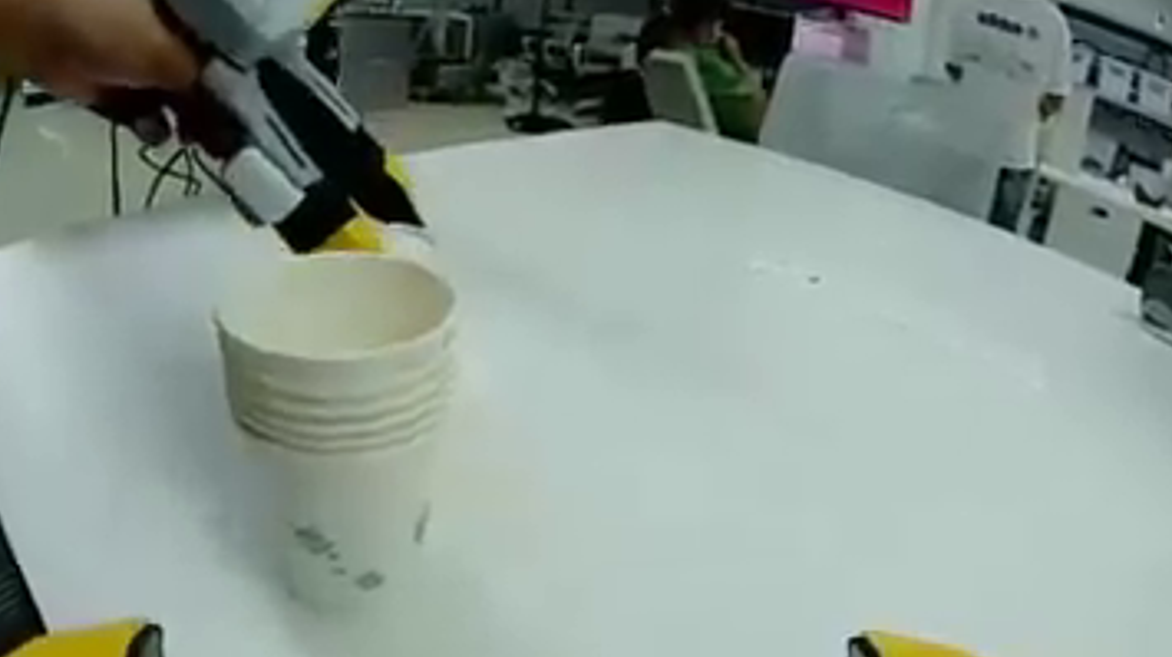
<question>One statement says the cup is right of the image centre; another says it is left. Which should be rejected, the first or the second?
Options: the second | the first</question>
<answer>the first</answer>
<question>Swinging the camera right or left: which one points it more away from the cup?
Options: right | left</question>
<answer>right</answer>
